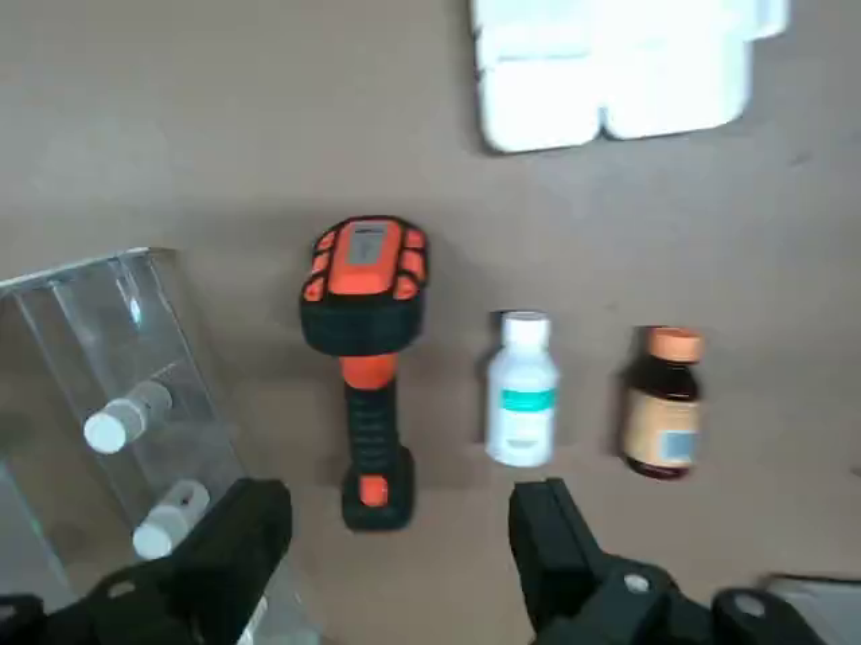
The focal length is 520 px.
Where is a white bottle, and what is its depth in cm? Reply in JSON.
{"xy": [525, 375], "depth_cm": 33.2}
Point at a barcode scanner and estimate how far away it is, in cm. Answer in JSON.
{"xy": [363, 289], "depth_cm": 27.6}
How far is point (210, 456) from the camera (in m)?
0.396
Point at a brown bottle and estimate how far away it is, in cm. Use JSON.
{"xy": [659, 444], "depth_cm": 34.2}
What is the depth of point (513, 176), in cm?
33.6
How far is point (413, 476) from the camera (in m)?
0.342
